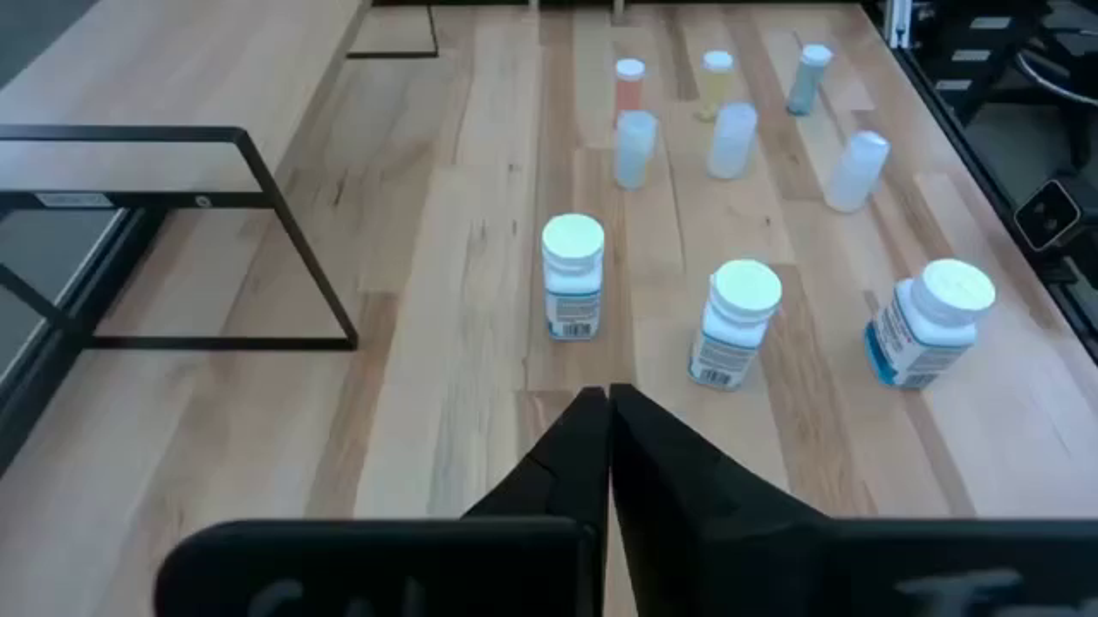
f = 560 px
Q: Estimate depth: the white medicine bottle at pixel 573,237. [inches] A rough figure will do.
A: The white medicine bottle at pixel 573,237 appears at a camera distance of 14 in.
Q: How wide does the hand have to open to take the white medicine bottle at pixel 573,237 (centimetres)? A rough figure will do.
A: The white medicine bottle at pixel 573,237 has a width of 4 cm.
